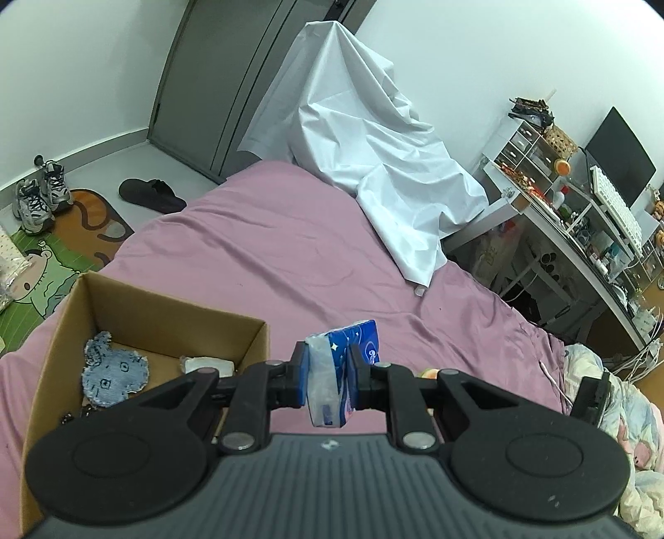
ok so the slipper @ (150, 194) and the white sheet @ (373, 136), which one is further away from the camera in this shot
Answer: the slipper
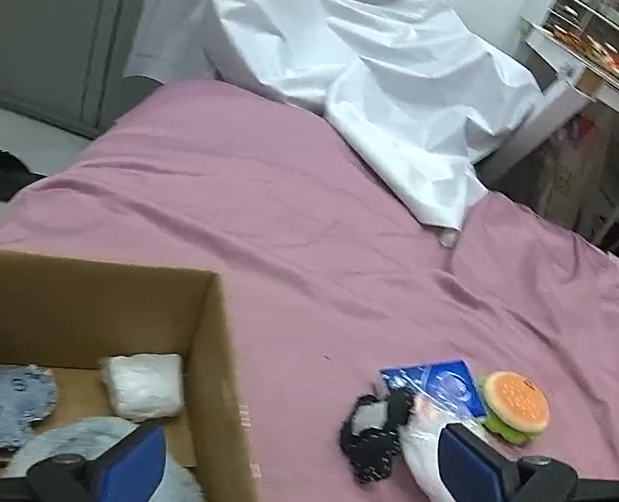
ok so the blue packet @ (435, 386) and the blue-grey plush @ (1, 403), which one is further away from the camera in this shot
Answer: the blue packet
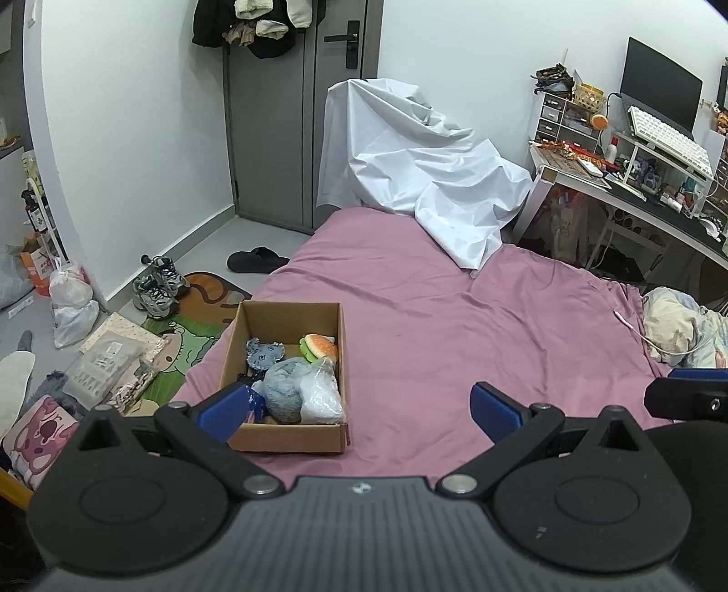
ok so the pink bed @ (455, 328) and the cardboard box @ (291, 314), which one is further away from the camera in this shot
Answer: the pink bed
